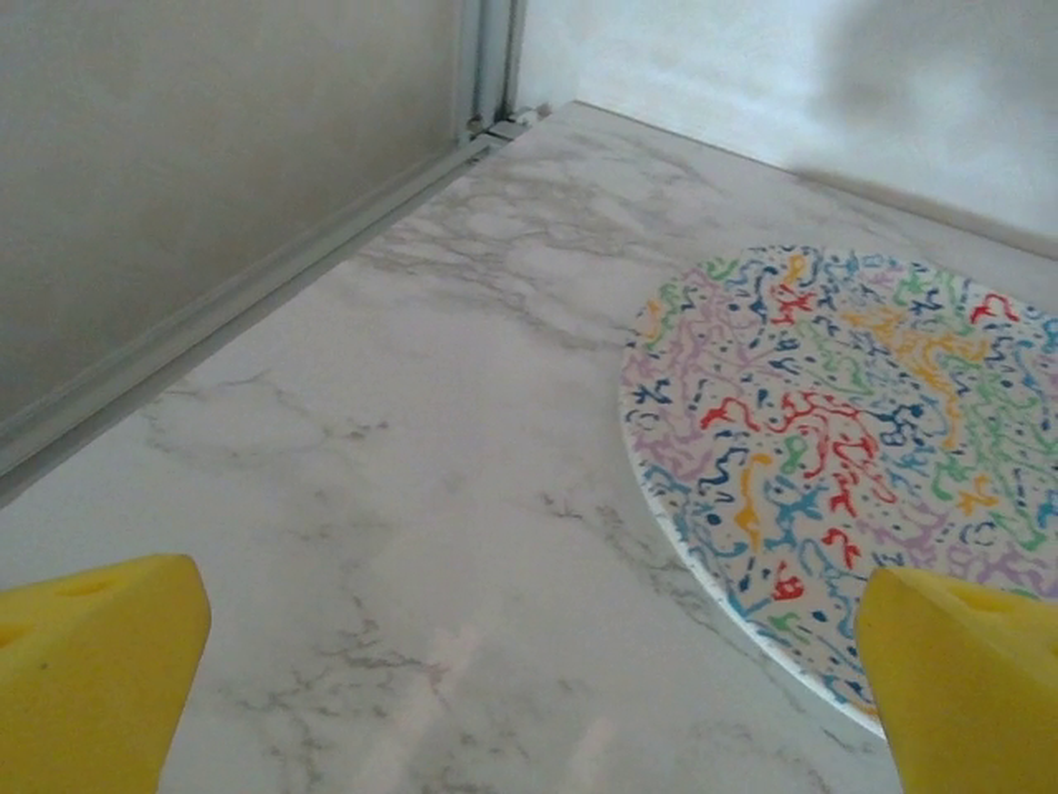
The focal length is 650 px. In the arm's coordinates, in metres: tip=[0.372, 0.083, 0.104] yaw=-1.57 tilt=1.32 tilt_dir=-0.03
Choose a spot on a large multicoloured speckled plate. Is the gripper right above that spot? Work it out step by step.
Large multicoloured speckled plate: at (835, 412)
Where the gripper would land: (483, 781)
Offset right in the picture ≈ 0.130 m
Offset up in the picture ≈ 0.133 m
Picture right, in the arm's axes = (cos(yaw), sin(yaw)) = (cos(-1.57), sin(-1.57)) = (0.001, -1.000)
Picture up, in the arm's axes = (-sin(yaw), cos(yaw)) = (1.000, 0.001)
Move = offset right * picture right + offset up * picture up = 0.130 * (0.001, -1.000) + 0.133 * (1.000, 0.001) = (0.133, -0.130) m
New position = tip + move = (0.372, 0.083) + (0.133, -0.130) = (0.505, -0.047) m
Length of the move = sqrt(0.133^2 + (-0.130)^2) = 0.186 m
Lined up (within 0.02 m)? 0.186 >= 0.02, so no
